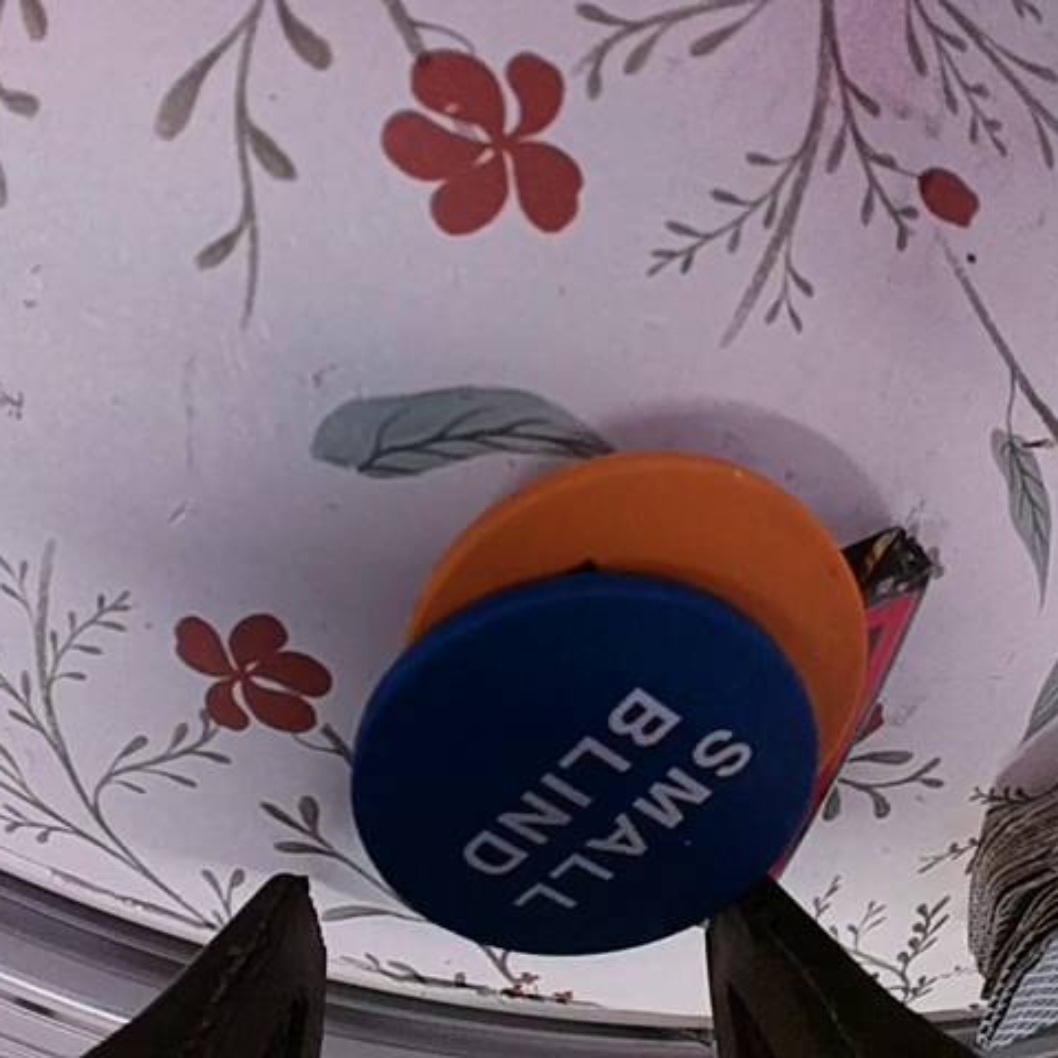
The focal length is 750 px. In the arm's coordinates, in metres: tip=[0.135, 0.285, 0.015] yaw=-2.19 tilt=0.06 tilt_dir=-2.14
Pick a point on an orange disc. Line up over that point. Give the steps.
Orange disc: at (691, 519)
Where the gripper would land: (512, 865)
Gap right in the picture ≈ 0.016 m
Gap up in the picture ≈ 0.059 m
Picture right, in the arm's axes = (cos(yaw), sin(yaw)) = (cos(-2.19), sin(-2.19)) = (-0.580, -0.814)
Picture up, in the arm's axes = (-sin(yaw), cos(yaw)) = (0.814, -0.580)
Move = gap right * picture right + gap up * picture up = 0.016 * (-0.580, -0.814) + 0.059 * (0.814, -0.580) = (0.039, -0.047) m
Goal = tip + move = (0.135, 0.285) + (0.039, -0.047) = (0.174, 0.238) m
Length of the move = sqrt(0.039^2 + (-0.047)^2) = 0.061 m
Lined up to begin with (within 0.02 m)? 0.061 >= 0.02, so no
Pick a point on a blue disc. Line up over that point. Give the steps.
Blue disc: at (583, 772)
Where the gripper would land: (512, 865)
Gap right in the picture ≈ 0.006 m
Gap up in the picture ≈ 0.036 m
Picture right, in the arm's axes = (cos(yaw), sin(yaw)) = (cos(-2.19), sin(-2.19)) = (-0.580, -0.814)
Picture up, in the arm's axes = (-sin(yaw), cos(yaw)) = (0.814, -0.580)
Move = gap right * picture right + gap up * picture up = 0.006 * (-0.580, -0.814) + 0.036 * (0.814, -0.580) = (0.026, -0.026) m
Goal = tip + move = (0.135, 0.285) + (0.026, -0.026) = (0.161, 0.259) m
Length of the move = sqrt(0.026^2 + (-0.026)^2) = 0.037 m
Lined up to begin with (within 0.02 m)? 0.037 >= 0.02, so no
